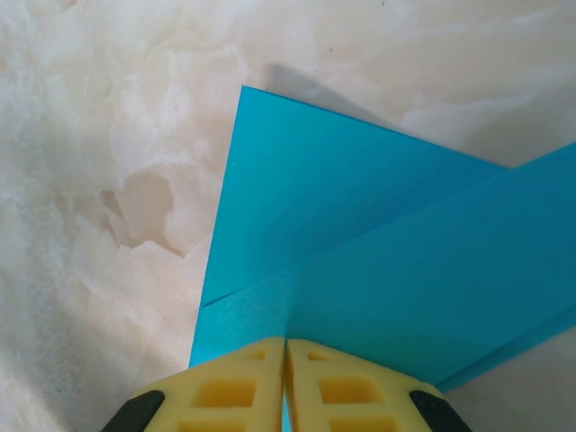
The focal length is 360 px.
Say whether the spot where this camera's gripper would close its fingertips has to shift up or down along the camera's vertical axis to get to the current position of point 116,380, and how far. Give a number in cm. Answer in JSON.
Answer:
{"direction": "down", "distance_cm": 3.2}

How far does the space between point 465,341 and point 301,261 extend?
0.039 meters

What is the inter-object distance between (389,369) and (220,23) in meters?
0.090

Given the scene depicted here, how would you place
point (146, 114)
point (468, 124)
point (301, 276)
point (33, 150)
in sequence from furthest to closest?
point (33, 150) > point (146, 114) > point (301, 276) > point (468, 124)

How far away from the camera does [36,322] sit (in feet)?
0.594

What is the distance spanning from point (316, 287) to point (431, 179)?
1.41 inches

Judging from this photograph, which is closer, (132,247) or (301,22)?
(301,22)

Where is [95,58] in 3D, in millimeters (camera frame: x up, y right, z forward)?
(55, -65, 118)

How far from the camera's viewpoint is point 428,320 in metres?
0.072

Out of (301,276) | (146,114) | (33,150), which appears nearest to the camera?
(301,276)

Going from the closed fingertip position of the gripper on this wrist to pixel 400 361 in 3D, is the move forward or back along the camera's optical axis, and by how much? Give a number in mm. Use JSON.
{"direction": "back", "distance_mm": 17}

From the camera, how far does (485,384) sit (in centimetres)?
6.9

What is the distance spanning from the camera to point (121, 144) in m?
0.118

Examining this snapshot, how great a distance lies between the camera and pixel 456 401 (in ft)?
0.237

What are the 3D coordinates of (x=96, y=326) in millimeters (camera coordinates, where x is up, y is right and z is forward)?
(-45, -81, 148)

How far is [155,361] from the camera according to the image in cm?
12.9

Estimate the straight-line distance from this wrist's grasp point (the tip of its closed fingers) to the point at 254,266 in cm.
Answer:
2.5

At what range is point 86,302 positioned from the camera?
14.9 centimetres

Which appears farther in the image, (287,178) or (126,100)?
(126,100)

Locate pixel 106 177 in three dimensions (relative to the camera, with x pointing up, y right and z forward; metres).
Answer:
(0.015, -0.065, 0.126)

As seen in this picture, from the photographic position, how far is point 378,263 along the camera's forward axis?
0.249 feet

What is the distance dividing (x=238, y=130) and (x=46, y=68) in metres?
0.101

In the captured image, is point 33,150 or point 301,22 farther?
point 33,150

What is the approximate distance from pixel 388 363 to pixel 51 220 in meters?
0.151

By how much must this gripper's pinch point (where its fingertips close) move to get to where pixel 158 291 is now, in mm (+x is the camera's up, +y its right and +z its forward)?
(11, -45, 27)

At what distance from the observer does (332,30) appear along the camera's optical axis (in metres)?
0.074
